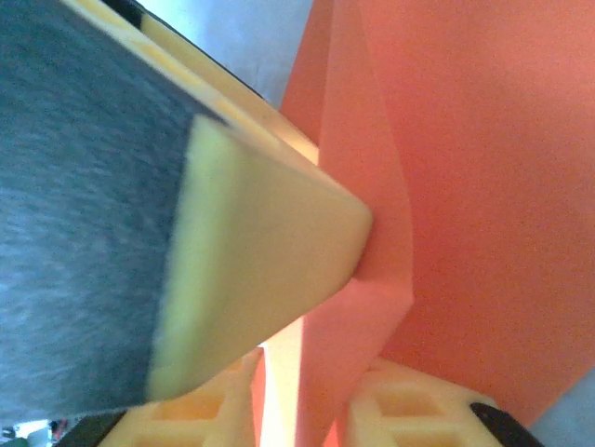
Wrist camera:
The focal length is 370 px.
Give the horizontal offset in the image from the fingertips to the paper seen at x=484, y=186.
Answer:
3.8 cm to the right.
